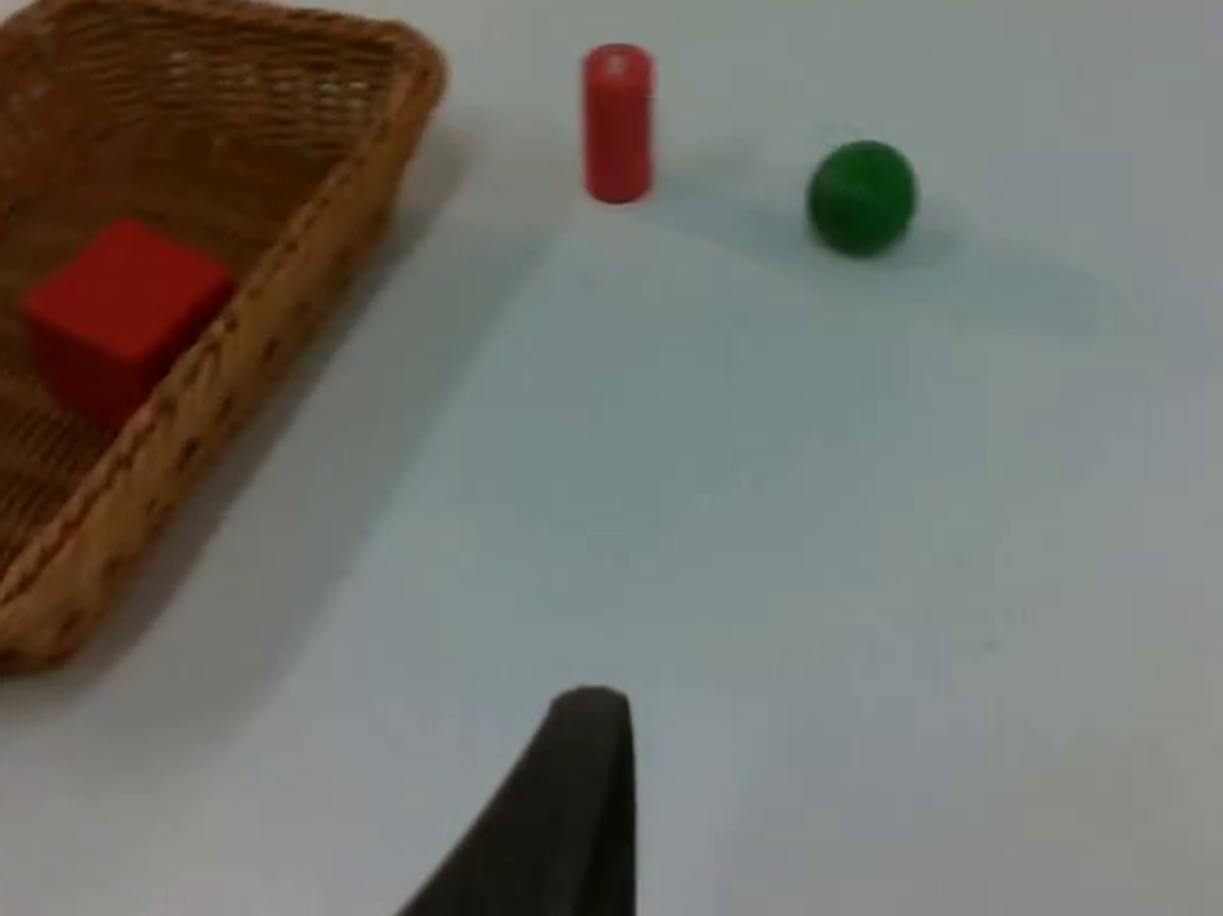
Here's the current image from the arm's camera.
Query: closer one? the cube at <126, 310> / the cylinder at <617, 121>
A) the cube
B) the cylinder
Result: A
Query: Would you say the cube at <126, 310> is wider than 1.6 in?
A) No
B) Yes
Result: B
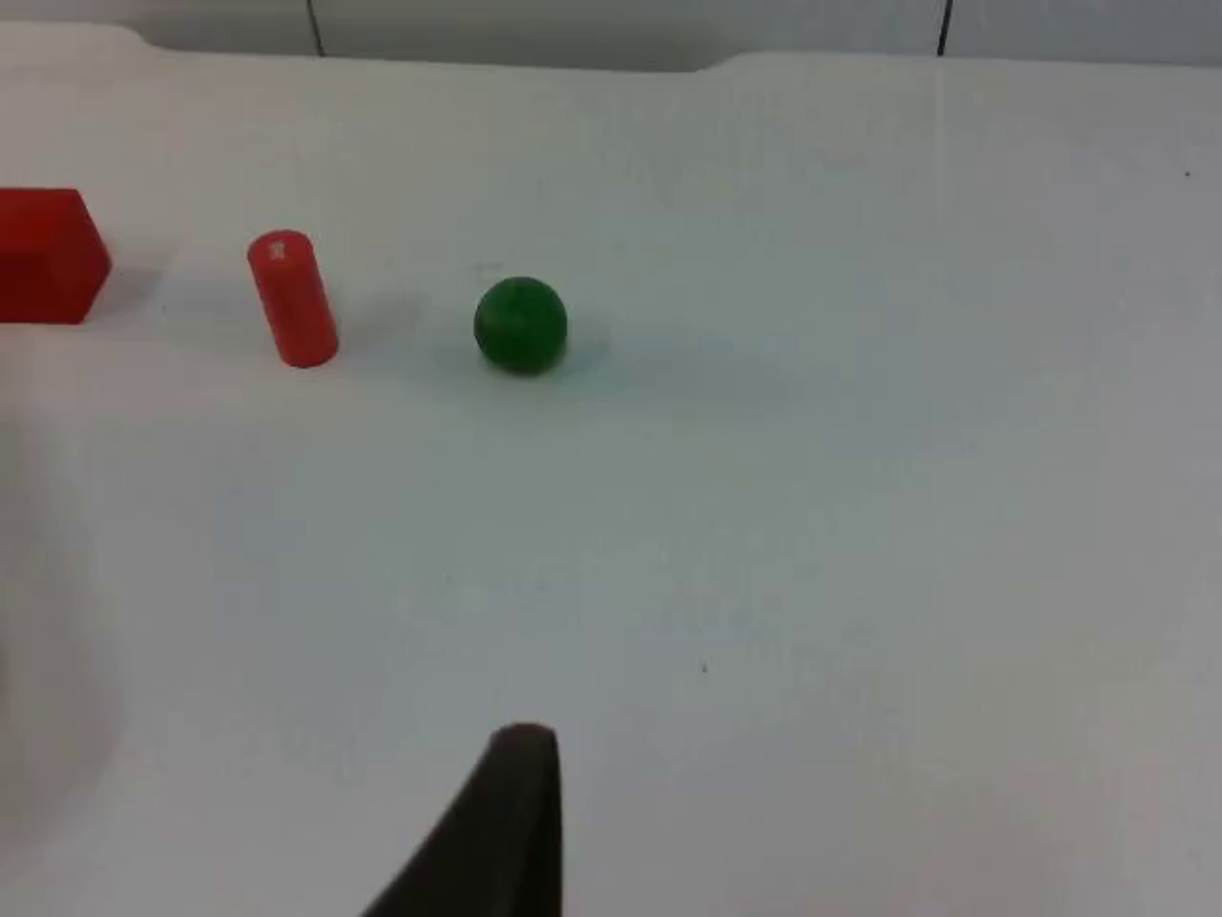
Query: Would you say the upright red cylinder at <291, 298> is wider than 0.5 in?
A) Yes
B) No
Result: A
